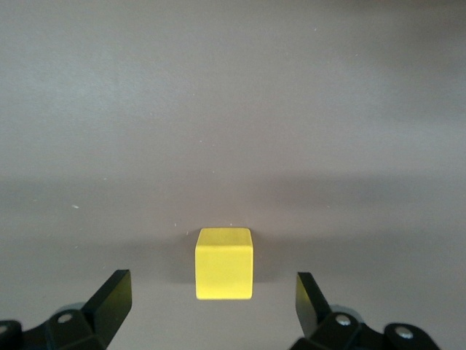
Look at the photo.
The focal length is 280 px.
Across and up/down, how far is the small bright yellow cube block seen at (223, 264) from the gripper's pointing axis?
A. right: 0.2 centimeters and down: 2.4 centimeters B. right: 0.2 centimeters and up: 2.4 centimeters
A

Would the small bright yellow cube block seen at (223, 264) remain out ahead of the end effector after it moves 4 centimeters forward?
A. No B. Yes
B

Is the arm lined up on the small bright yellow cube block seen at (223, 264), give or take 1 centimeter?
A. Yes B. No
B

